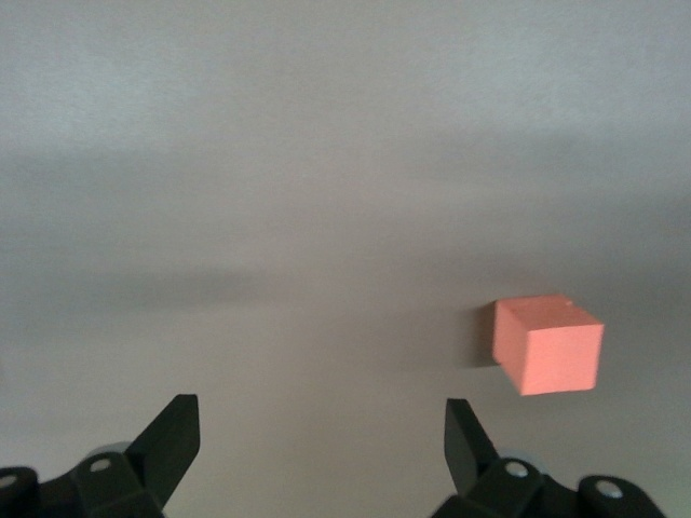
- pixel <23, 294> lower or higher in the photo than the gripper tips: higher
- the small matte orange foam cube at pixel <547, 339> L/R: right
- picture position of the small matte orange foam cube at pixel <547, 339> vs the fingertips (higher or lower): higher
